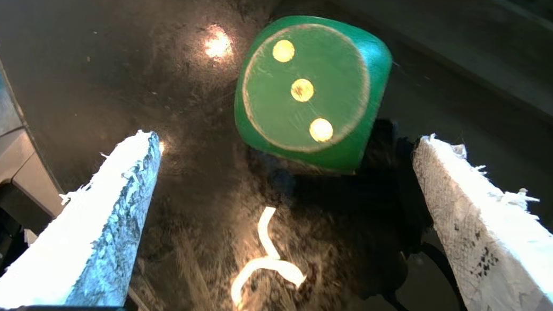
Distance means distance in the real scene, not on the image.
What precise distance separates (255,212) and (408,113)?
0.296 feet

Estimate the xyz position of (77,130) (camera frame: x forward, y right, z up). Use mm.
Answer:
(205, -125, 16)

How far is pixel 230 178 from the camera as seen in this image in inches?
7.24

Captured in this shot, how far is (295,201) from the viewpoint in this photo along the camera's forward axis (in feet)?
0.578

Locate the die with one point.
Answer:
(307,89)

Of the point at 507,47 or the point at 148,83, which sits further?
the point at 148,83

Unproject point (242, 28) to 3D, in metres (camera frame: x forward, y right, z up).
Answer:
(0.181, -0.019, 0.067)

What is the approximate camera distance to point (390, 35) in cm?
15.9

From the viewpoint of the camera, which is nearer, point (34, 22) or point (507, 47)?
point (507, 47)

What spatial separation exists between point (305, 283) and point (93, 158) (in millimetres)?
146

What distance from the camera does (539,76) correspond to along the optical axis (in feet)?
0.506

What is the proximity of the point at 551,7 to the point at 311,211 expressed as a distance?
138 mm

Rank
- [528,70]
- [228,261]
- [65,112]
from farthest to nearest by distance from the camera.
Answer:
[65,112], [228,261], [528,70]

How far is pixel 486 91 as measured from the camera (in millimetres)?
158

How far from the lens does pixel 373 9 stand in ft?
0.511

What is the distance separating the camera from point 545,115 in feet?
0.505

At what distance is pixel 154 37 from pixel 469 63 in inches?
6.47

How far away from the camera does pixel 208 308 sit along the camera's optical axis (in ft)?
0.613
